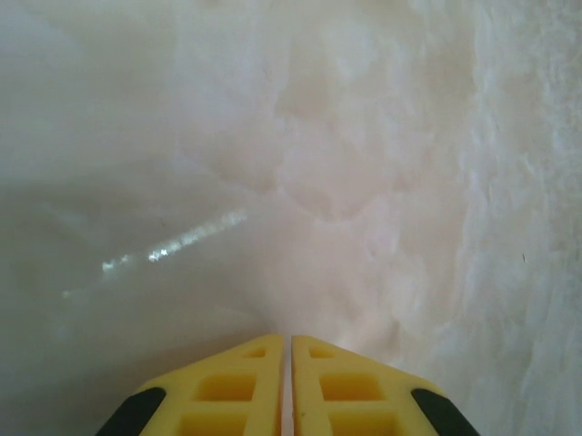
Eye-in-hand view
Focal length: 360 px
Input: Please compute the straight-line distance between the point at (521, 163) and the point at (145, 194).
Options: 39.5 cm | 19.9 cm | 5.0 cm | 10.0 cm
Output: 19.9 cm
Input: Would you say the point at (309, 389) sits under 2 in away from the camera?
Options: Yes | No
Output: No
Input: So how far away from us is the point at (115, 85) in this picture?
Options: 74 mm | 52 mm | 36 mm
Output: 74 mm
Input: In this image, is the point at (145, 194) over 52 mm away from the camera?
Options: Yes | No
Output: Yes
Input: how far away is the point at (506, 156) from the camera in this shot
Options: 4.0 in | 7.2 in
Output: 7.2 in
